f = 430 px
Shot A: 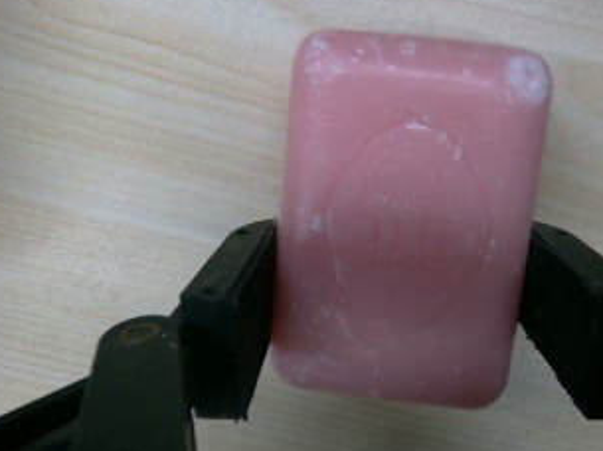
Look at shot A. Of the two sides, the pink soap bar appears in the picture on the right.
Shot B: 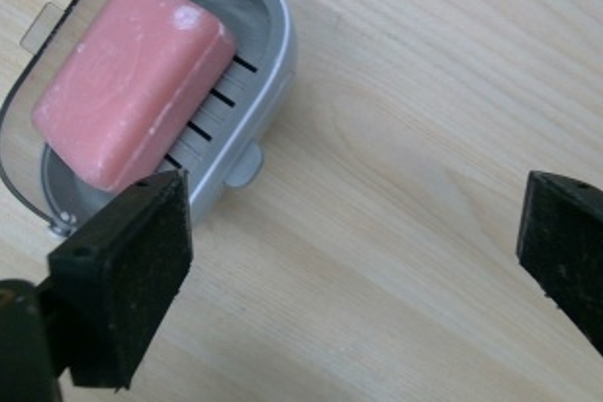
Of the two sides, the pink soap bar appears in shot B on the left.
